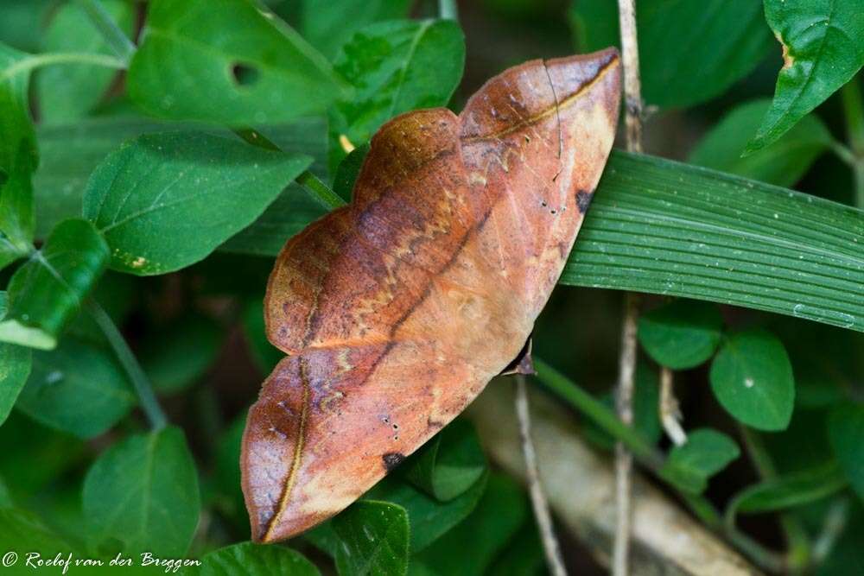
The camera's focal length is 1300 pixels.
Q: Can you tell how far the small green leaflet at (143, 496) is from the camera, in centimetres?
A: Approximately 15.2 cm.
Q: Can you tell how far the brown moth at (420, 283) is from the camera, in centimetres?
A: Approximately 13.9 cm.
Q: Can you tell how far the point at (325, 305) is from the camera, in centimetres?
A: Approximately 13.8 cm.
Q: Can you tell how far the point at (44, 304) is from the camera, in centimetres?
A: Approximately 12.6 cm.
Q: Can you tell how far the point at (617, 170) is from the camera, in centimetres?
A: Approximately 14.5 cm.
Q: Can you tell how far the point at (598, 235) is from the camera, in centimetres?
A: Approximately 14.3 cm.
